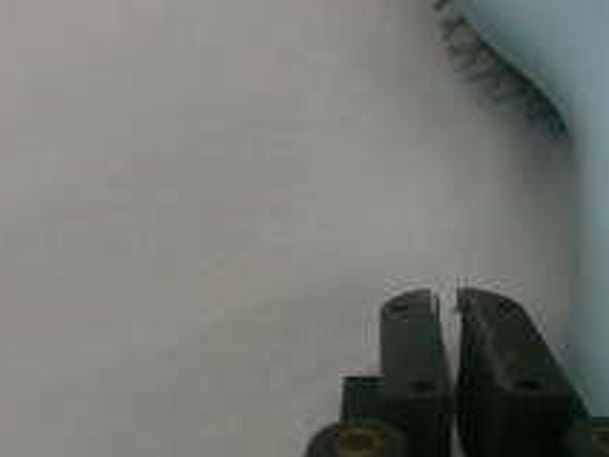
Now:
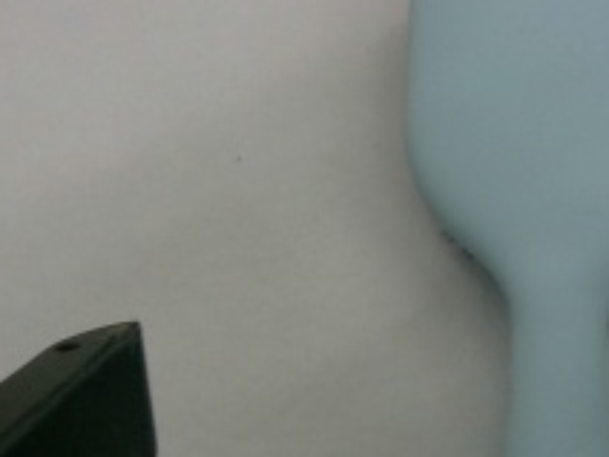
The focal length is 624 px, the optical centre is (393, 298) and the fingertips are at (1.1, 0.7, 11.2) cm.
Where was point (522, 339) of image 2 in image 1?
[599, 182]
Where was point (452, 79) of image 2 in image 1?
out of view
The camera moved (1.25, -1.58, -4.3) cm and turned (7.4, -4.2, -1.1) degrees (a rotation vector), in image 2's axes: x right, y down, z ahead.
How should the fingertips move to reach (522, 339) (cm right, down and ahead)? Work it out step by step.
Same point in image 1: (599, 182)
Lens distortion: small
Corrected for the turn = (599, 182) rotated by (-7.4, 4.2, 1.1) degrees = (649, 266)
Disparity in x = 649 - 522 = 127 px
Pixels from centre = 649 - 393 = 256 px
Depth = (focal length * move right - pixels from centre * move ahead) / disparity = (624 * 1.25 - 256 * (-4.3)) / 127 = (780 - (-1100.8)) / 127 = 1880.8 / 127 = 14.8 cm
Right of the camera = (x - centre x) * depth / focal length = (522 - 393) * 14.8 / 624 = 3.1 cm
Down from the camera = (y - centre y) * depth / focal length = (339 - 298) * 14.8 / 624 = 1.0 cm
Offset = (right, down, depth) - fingertips = (3.1, 1.0, 14.8) - (1.1, 0.7, 11.2) = (2.0, 0.3, 3.6) cm
Would the fingertips close on that exact spot? no
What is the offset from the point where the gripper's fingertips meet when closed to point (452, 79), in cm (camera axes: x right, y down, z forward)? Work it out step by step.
Same point in image 1: out of view, so can't triangulate
Depth: about 14.7 cm
Right of the camera = (x - centre x) * depth / focal length = (452 - 393) * 14.7 / 624 = 1.4 cm
Down from the camera = (y - centre y) * depth / focal length = (79 - 298) * 14.7 / 624 = -5.2 cm
Offset = (right, down, depth) - fingertips = (1.4, -5.2, 14.7) - (1.1, 0.7, 11.2) = (0.3, -5.9, 3.5) cm
Would the fingertips close on that exact spot? no
